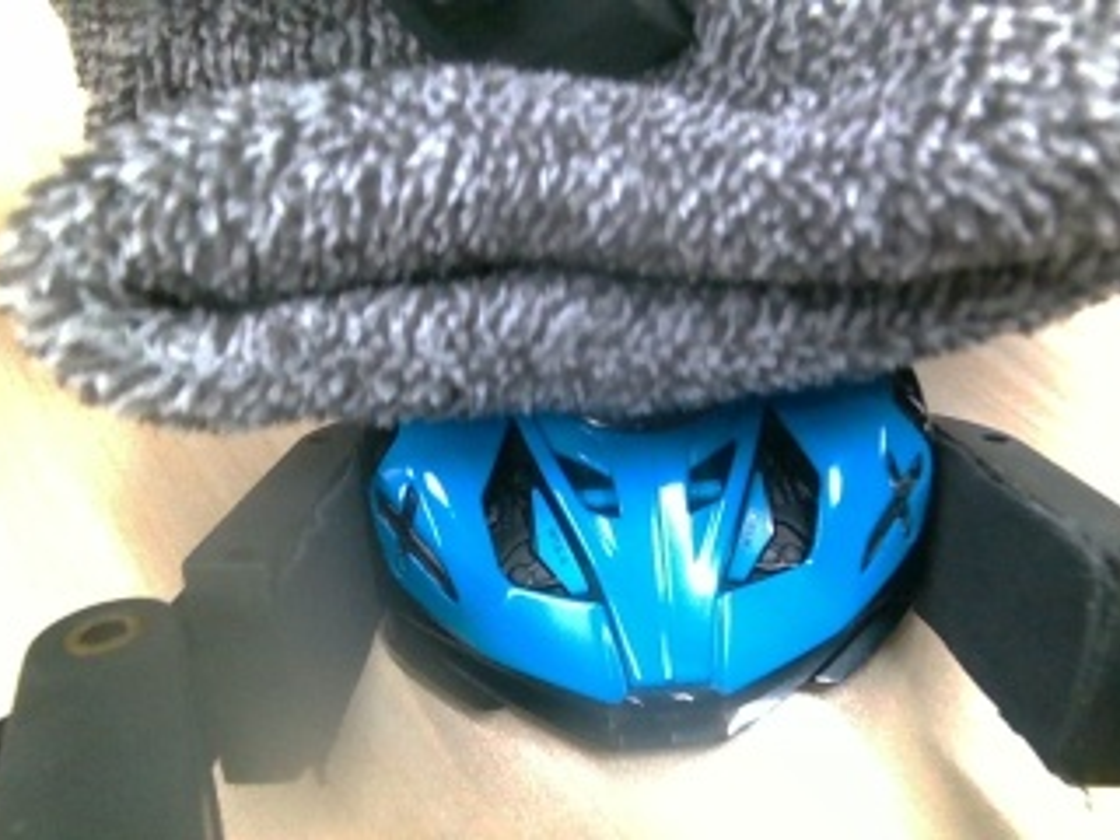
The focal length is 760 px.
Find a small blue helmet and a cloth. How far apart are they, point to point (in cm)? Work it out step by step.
Small blue helmet: pixel (649, 568), depth ≈ 8.5 cm
Cloth: pixel (355, 232), depth ≈ 5.4 cm
Difference in the image plane ≈ 3.8 cm
Depth difference = 8.5 - 5.4 = 3.1 cm
Total distance = √(difference in the image plane² + depth difference²) = √(3.8² + 3.1²) = 4.9 cm
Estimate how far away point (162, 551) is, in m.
0.107
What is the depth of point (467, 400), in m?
0.068
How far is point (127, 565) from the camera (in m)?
0.106
